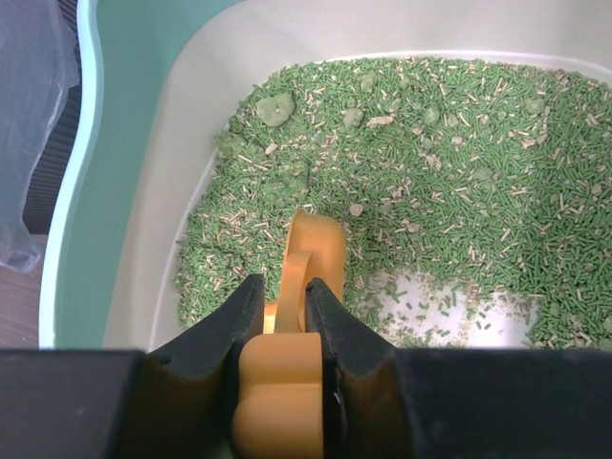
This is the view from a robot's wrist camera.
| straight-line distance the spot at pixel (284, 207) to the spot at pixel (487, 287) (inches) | 6 |
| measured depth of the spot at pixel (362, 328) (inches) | 4 |
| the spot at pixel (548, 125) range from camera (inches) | 10 |
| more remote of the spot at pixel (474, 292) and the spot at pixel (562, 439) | spot at pixel (474, 292) |
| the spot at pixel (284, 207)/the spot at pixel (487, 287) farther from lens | spot at pixel (284, 207) |
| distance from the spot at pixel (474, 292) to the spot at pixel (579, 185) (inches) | 3 |
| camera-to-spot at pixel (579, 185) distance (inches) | 10 |
